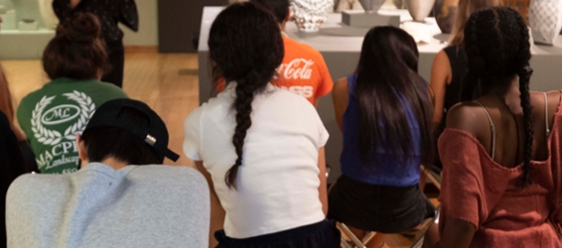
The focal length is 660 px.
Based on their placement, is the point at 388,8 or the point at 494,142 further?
the point at 388,8

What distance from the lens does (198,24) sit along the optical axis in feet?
28.3

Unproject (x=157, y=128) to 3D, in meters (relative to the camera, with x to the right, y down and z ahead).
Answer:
(-0.25, 0.01, 1.36)

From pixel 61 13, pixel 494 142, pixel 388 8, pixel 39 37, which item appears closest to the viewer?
pixel 494 142

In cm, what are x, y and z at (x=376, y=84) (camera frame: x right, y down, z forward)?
(32, -13, 222)

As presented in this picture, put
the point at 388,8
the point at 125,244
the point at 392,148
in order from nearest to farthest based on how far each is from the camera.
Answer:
the point at 125,244 < the point at 392,148 < the point at 388,8

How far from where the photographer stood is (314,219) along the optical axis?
5.93ft

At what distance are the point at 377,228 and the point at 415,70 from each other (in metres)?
0.59

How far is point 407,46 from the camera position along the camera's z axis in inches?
89.9

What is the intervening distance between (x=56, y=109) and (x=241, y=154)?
745 millimetres

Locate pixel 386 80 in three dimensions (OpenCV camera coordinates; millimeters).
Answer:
(360, -148, 2229)

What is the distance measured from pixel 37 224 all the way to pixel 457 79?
7.27 ft

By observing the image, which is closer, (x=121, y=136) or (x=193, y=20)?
(x=121, y=136)

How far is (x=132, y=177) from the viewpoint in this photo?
1114mm

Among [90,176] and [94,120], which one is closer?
[90,176]

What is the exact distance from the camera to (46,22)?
26.8ft

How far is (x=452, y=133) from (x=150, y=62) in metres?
6.79

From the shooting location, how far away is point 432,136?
237cm

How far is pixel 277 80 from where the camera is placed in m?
2.53

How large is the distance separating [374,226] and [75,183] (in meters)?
1.37

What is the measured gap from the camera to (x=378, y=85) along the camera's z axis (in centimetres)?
222

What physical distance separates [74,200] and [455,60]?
2181mm

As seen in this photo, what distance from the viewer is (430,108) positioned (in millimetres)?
2292
